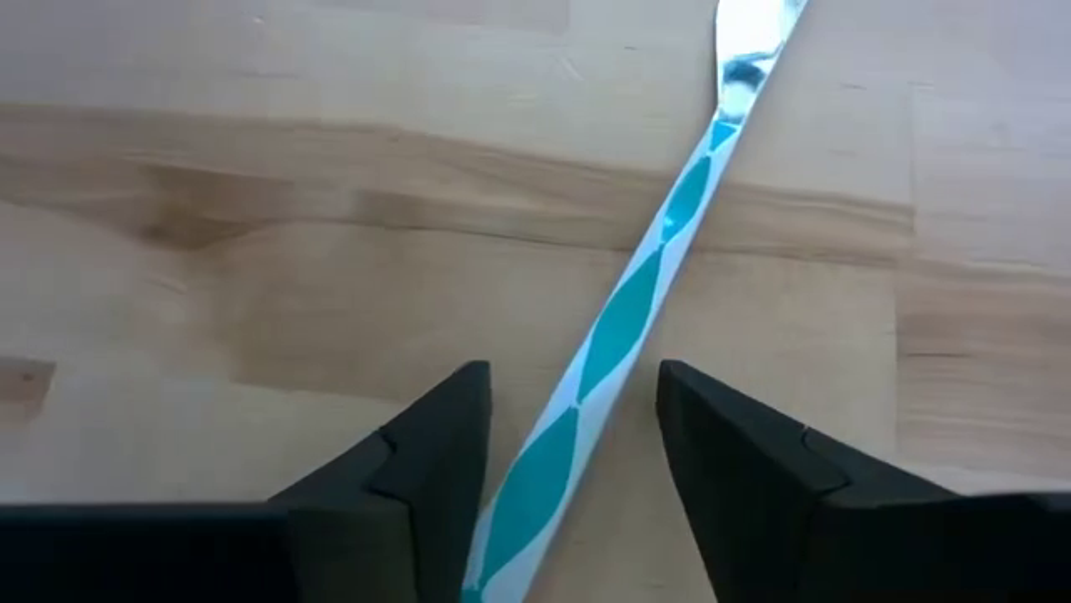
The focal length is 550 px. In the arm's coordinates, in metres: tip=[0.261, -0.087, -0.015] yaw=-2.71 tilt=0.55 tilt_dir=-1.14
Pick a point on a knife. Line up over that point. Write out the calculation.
Knife: at (519, 521)
Going straight down, the gripper lands at: (584, 390)
Gap right in the image: about -0.012 m
Gap up in the image: about -0.024 m
Image right, in the arm's axes = (cos(yaw), sin(yaw)) = (cos(-2.71), sin(-2.71)) = (-0.908, -0.418)
Image up, in the arm's axes = (-sin(yaw), cos(yaw)) = (0.418, -0.908)
Move = gap right * image right + gap up * image up = -0.012 * (-0.908, -0.418) + (-0.024) * (0.418, -0.908) = (0.001, 0.027) m
Target = tip + move = (0.261, -0.087) + (0.001, 0.027) = (0.262, -0.060) m
Length of the move = sqrt(0.001^2 + 0.027^2) = 0.027 m
Lined up before the move (within 0.02 m)? 0.027 >= 0.02, so no
